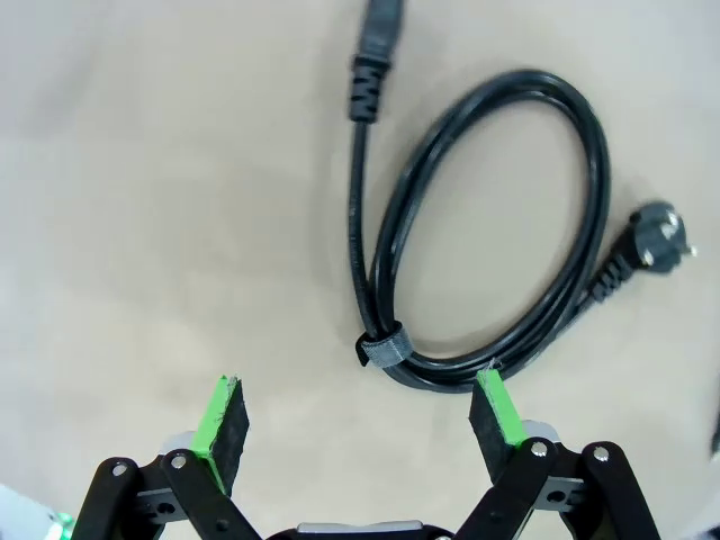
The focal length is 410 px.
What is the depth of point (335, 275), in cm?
18.2
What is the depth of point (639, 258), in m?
0.162
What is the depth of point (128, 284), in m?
0.177
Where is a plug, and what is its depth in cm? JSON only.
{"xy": [656, 236], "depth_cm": 15.6}
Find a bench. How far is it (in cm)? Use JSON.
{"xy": [136, 204], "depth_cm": 16.9}
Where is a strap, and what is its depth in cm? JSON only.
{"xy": [380, 350], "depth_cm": 17.3}
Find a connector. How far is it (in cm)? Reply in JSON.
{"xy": [371, 69], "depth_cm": 14.3}
